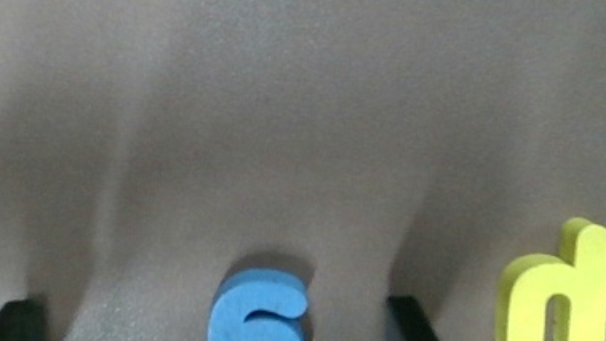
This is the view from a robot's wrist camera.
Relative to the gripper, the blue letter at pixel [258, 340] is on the right.
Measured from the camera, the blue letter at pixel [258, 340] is 14.2 centimetres away.
